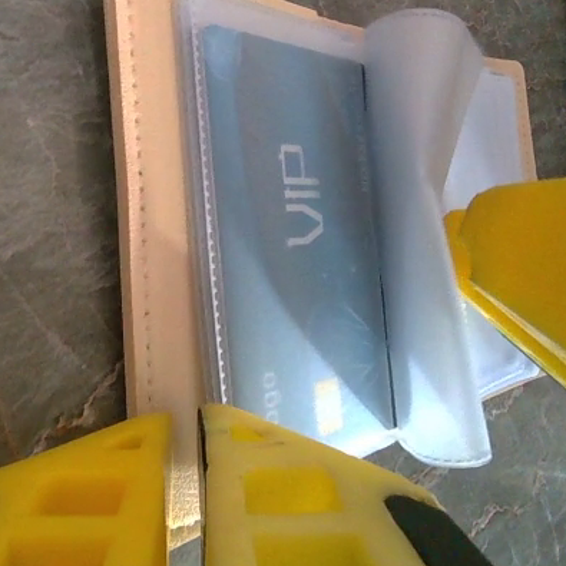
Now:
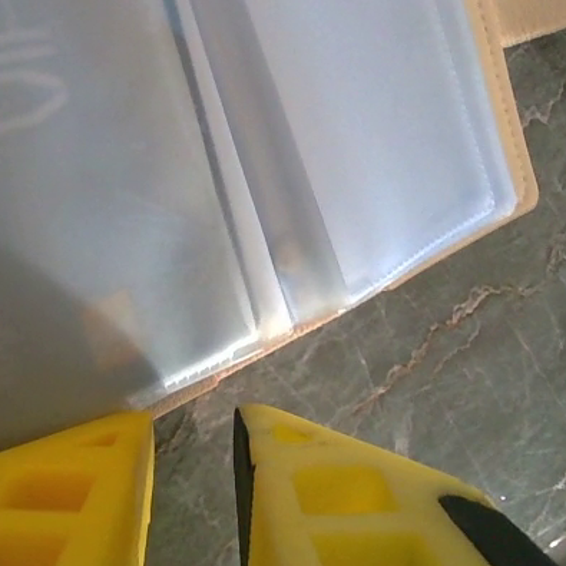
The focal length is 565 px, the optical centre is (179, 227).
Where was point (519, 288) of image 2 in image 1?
[514, 508]
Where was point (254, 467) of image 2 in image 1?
on the gripper
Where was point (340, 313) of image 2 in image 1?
hidden
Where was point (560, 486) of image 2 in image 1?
out of view
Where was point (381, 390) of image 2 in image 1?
out of view
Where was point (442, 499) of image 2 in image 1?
on the gripper
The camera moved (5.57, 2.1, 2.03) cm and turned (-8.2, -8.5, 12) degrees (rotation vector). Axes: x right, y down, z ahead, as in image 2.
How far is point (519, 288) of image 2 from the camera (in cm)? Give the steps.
Match in image 1: (514, 508)
Lens distortion: small
Corrected for the turn = (514, 508) rotated by (8.2, 8.5, -12) degrees = (665, 352)
Disparity in x = 665 - 519 = 146 px
Pixels from centre = 665 - 179 = 486 px
Depth = (focal length × move right - pixels from centre × move ahead) / disparity = (565 × 5.57 - 486 × 2.03) / 146 = (3147.05 - 986.58) / 146 = 2160.47 / 146 = 14.8 cm
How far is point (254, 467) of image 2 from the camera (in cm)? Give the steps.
Match in image 1: it moves with the camera, so can't triangulate
Estimated depth ≈ 7.1 cm
